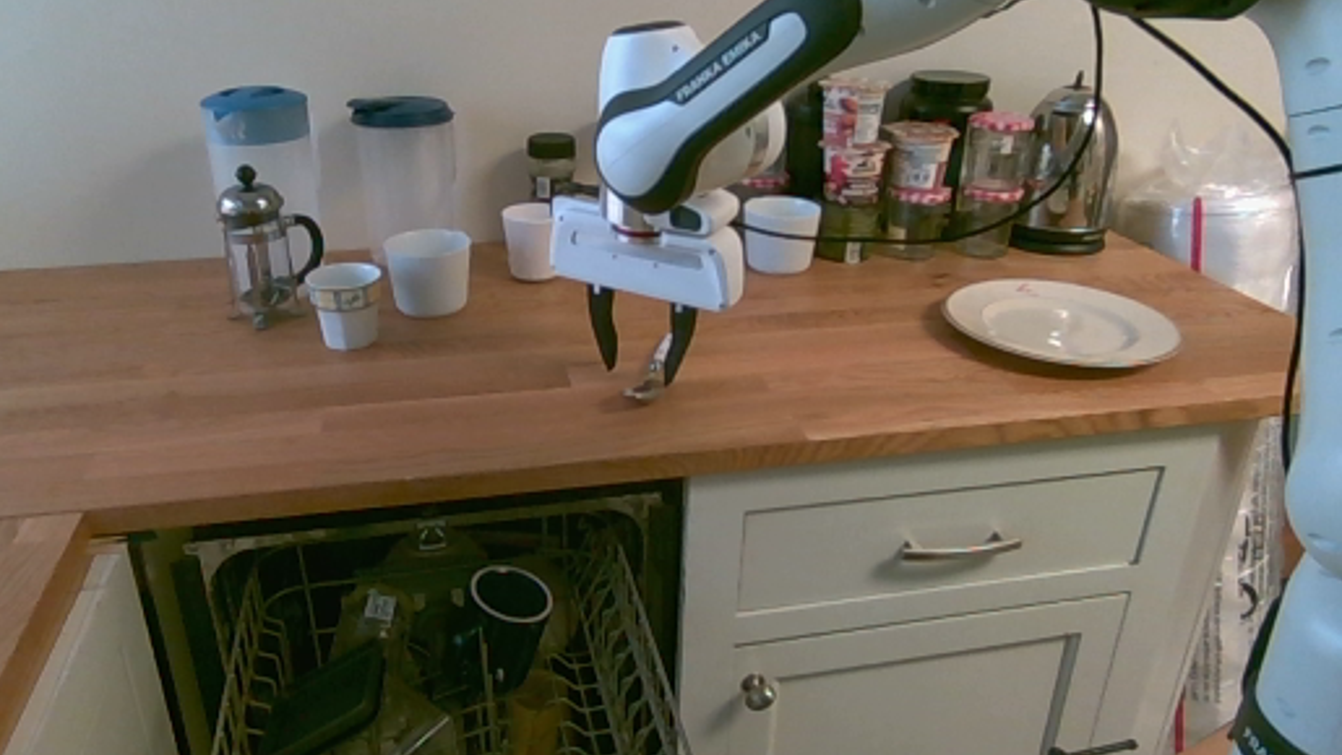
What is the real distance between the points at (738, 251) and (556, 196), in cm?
19.6
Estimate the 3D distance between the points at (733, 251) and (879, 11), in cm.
30.8
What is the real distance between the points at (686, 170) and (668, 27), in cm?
16.9
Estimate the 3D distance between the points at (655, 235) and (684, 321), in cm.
9.1
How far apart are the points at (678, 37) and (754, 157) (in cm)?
12.5
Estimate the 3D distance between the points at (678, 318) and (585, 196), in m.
0.152
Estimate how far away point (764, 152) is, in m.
0.878
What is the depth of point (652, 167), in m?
0.806
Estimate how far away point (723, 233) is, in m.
0.965
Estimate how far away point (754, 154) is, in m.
0.868
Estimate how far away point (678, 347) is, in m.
1.030
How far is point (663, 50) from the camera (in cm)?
89.2
